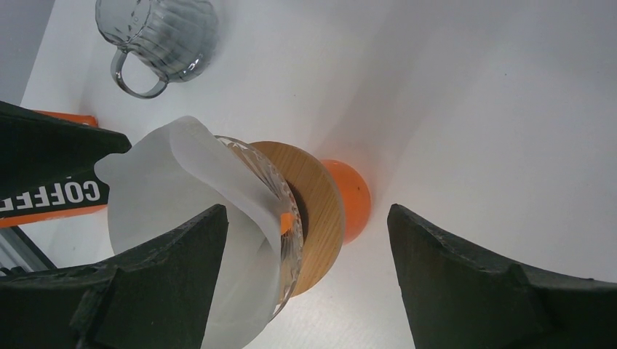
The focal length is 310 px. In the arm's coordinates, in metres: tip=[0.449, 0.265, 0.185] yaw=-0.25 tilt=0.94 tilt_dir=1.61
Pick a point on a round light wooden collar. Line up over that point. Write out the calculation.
Round light wooden collar: pixel (307, 176)
Spot straight below the gripper: (307, 210)
Error right in the picture ≈ -0.014 m
Error up in the picture ≈ 0.016 m
Picture right, in the arm's axes = (cos(yaw), sin(yaw)) = (cos(-0.25), sin(-0.25)) = (0.969, -0.247)
Picture up, in the arm's axes = (-sin(yaw), cos(yaw)) = (0.247, 0.969)
Move = error right × picture right + error up × picture up = -0.014 × (0.969, -0.247) + 0.016 × (0.247, 0.969) = (-0.010, 0.019) m
Goal = tip + move = (0.449, 0.265) + (-0.010, 0.019) = (0.439, 0.284) m
Distance to move = √((-0.010)² + 0.019²) = 0.021 m
Lined up before the move (within 0.02 m)? 0.021 ≥ 0.02, so no
